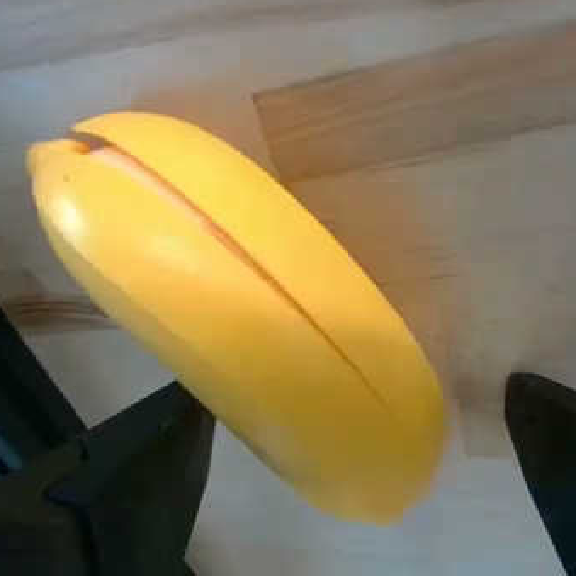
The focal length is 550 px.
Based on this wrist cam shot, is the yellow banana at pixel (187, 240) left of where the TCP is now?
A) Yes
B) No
A) Yes
